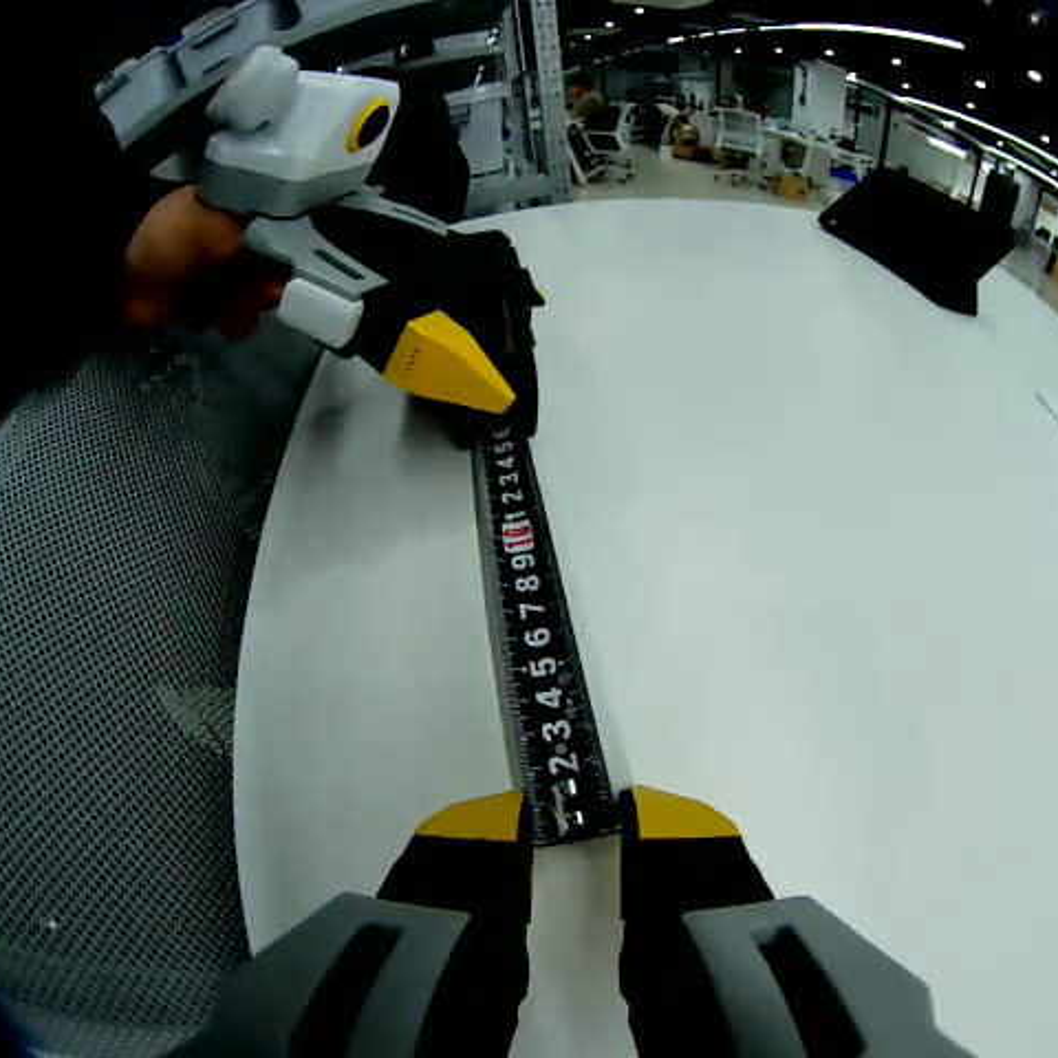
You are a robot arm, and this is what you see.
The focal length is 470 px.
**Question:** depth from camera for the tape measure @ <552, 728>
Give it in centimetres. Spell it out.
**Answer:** Twelve centimetres

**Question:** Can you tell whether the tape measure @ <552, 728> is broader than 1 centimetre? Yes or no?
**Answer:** Yes

